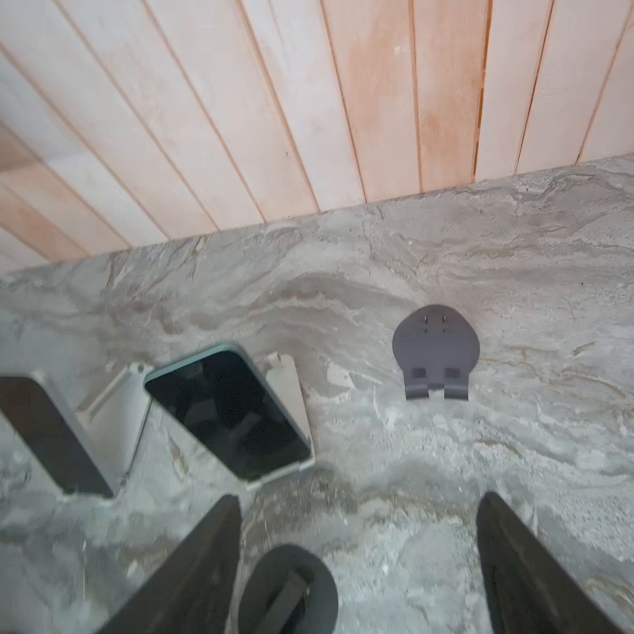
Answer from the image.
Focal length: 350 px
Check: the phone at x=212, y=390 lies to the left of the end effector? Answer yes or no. Yes
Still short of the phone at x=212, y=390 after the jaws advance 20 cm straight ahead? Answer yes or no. No
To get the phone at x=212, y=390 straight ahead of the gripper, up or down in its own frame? Down
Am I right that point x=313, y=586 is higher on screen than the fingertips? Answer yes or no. No
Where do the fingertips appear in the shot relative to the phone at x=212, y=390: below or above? Below
